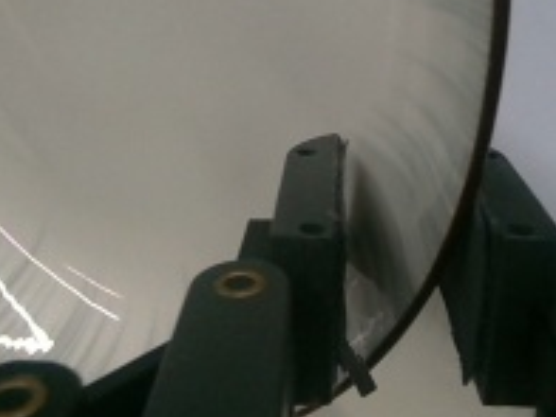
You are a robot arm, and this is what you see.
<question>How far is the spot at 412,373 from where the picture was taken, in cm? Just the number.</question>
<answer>15.0</answer>
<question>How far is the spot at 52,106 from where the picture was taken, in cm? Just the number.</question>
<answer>17.6</answer>
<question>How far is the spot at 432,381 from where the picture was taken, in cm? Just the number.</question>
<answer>14.7</answer>
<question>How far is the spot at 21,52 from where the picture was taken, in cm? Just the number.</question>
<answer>17.4</answer>
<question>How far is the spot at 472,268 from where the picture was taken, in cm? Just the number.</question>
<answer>8.0</answer>
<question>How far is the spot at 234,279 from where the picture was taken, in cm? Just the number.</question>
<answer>7.5</answer>
